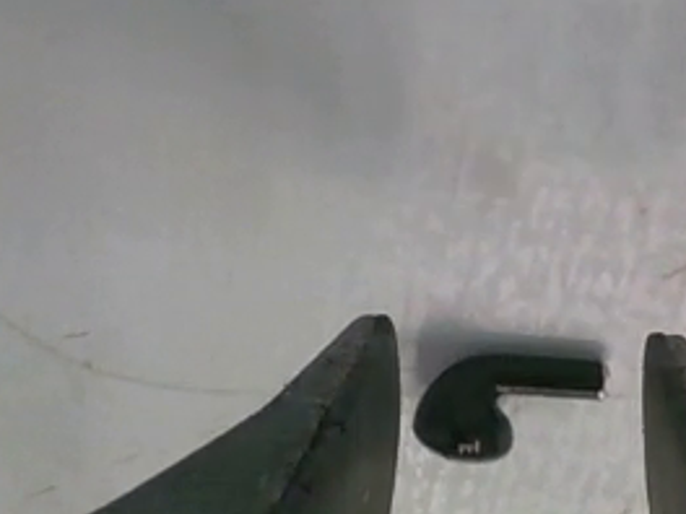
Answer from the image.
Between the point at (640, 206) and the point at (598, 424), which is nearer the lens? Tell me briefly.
The point at (640, 206) is closer.
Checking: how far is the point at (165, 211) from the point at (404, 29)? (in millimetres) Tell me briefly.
About 47 millimeters.
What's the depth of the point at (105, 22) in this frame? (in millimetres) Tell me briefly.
Roughly 154 millimeters.
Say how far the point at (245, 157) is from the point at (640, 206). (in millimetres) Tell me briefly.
~59 millimeters
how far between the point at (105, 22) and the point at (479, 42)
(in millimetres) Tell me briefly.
About 50 millimeters, straight-line.
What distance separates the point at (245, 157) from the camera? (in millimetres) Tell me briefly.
About 165 millimeters from the camera.
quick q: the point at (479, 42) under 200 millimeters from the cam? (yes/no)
yes
